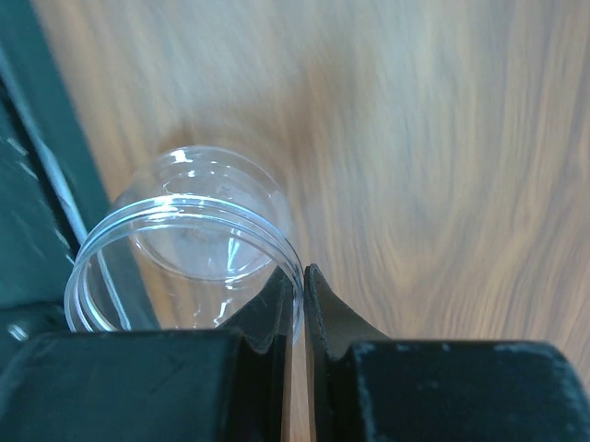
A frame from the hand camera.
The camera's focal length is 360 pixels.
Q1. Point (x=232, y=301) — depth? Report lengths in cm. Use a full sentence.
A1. From where the picture was taken, point (x=232, y=301) is about 24.4 cm away.

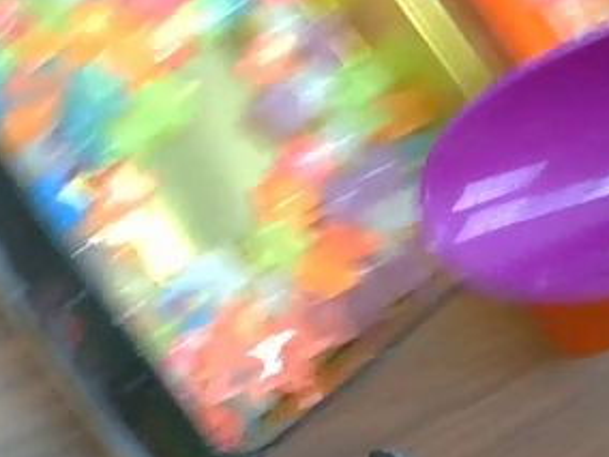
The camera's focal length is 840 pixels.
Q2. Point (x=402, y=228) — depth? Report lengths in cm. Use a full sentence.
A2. From where the picture was taken, point (x=402, y=228) is about 30.6 cm away.

